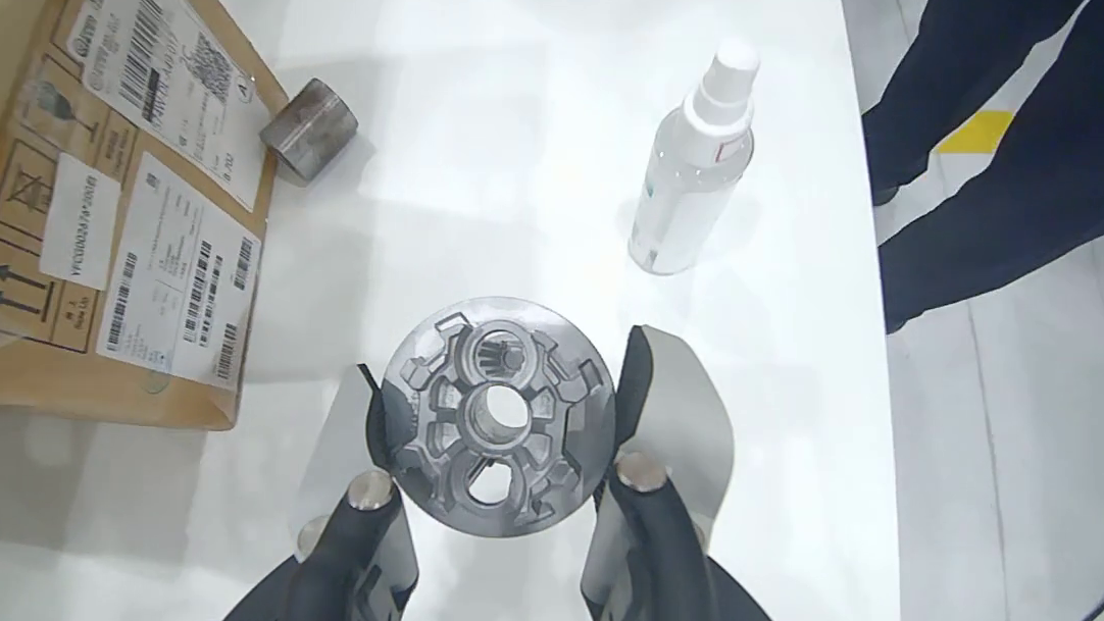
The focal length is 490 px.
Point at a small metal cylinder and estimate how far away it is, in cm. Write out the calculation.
Pixel: (312, 126)
Endpoints: (279, 163), (341, 100)
Size in pixels = √((341 - 279)² + (163 - 100)²) = 88 px
Real size ≈ 5.3 cm
Distance from the camera = focal length × real size / size in pixels = 490 × 5.3 / 88 = 29.5 cm
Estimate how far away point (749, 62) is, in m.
0.148
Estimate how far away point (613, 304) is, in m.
0.276
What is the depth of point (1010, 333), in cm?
76.4
